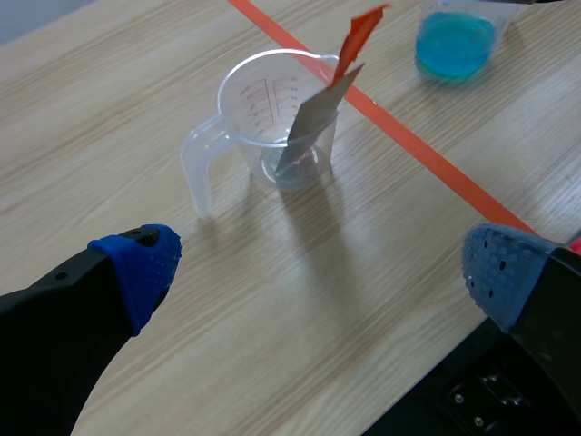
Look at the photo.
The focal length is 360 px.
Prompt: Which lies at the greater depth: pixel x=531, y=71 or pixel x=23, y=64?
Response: Pixel x=23, y=64

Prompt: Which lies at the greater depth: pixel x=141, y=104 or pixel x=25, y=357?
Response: Pixel x=141, y=104

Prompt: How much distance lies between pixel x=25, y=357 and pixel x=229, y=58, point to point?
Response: 0.422 m

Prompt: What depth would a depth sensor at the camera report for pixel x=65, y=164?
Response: 0.371 m

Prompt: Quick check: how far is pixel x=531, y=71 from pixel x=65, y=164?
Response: 0.499 m

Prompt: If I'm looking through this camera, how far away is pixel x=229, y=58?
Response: 0.421 m

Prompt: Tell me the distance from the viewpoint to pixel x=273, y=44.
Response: 0.423 m

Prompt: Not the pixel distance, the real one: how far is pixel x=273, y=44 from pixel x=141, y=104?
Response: 0.170 m

